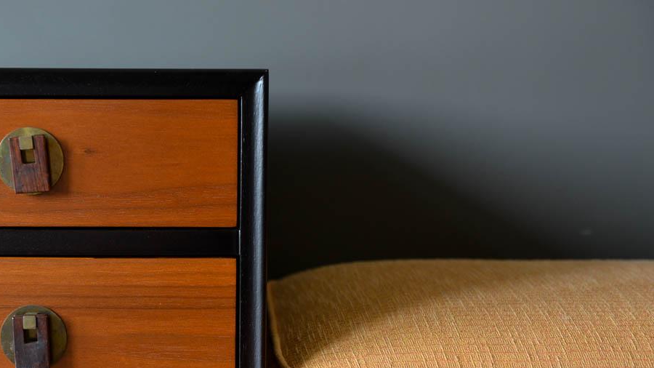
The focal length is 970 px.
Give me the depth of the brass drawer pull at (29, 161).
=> Roughly 28.6 in from the viewpoint.
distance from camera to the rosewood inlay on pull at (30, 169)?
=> Roughly 28.4 in from the viewpoint.
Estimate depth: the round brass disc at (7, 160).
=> Looks like 28.5 in.
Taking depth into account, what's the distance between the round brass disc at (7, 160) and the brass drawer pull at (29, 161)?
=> That's roughly 0.6 in.
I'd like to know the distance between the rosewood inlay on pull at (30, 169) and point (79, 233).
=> About 2.4 in.
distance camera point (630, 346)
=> 29.9 in, roughly.
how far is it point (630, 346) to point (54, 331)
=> About 17.7 in, straight-line.
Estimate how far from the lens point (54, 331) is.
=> About 29.3 in from the camera.
